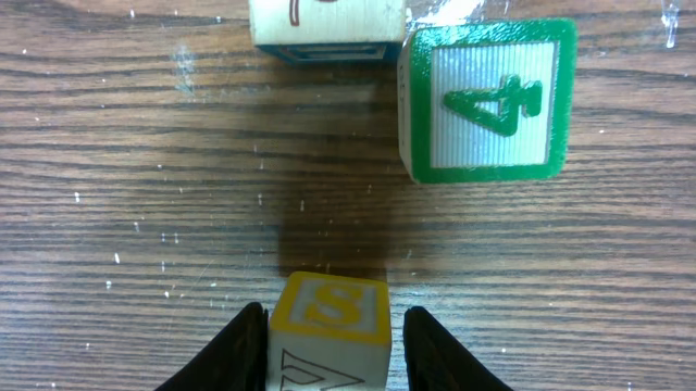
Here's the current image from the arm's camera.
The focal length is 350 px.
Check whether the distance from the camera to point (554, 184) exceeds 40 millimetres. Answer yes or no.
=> yes
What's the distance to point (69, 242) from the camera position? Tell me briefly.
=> Point (69, 242) sits about 114 millimetres away.
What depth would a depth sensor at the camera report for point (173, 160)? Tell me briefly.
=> Point (173, 160) sits about 105 millimetres away.
